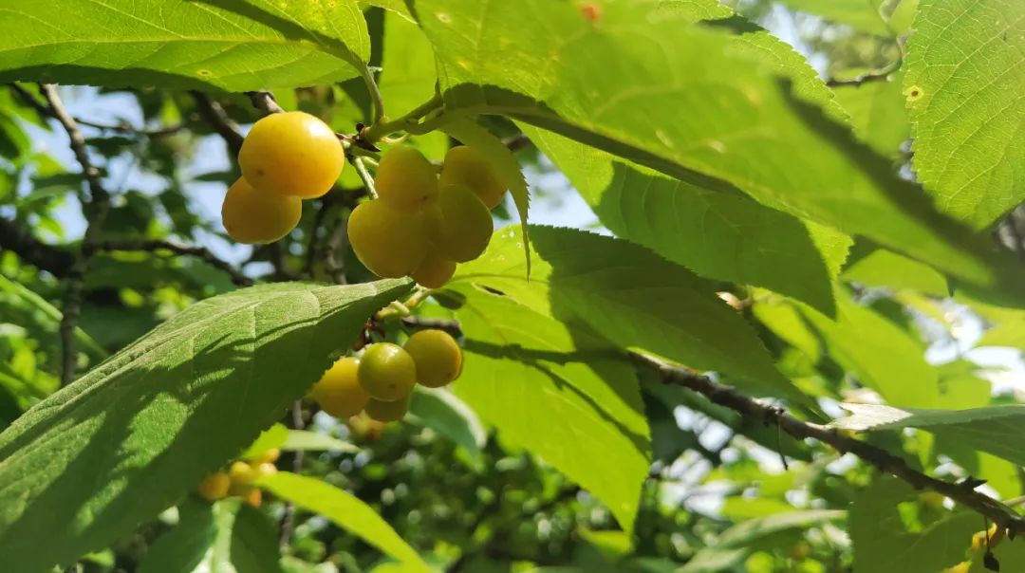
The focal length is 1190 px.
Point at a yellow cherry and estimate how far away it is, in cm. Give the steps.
Location: (291, 155)
Edge pixels: (240, 151), (344, 160)
Apparent size = √((344 − 240)² + (160 − 151)²) = 104 px
Physical size ≈ 1.5 cm
Distance = focal length × physical size ÷ apparent size = 1190 × 1.5 ÷ 104 = 17.2 cm
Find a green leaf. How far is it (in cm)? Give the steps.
Location: (628, 300)
Edge pixels: (490, 247), (801, 395)
Apparent size = √((801 − 490)² + (395 − 247)²) = 344 px
Physical size ≈ 5.9 cm
Distance = focal length × physical size ÷ apparent size = 1190 × 5.9 ÷ 344 = 20.4 cm
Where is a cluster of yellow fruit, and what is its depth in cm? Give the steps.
Location: (387, 377)
Edge pixels: (317, 403), (460, 349)
Apparent size = √((460 − 317)² + (403 − 349)²) = 153 px
Physical size ≈ 2.8 cm
Distance = focal length × physical size ÷ apparent size = 1190 × 2.8 ÷ 153 = 21.8 cm
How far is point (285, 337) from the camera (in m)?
0.175
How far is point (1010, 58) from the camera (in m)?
0.191
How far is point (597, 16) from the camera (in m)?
0.133
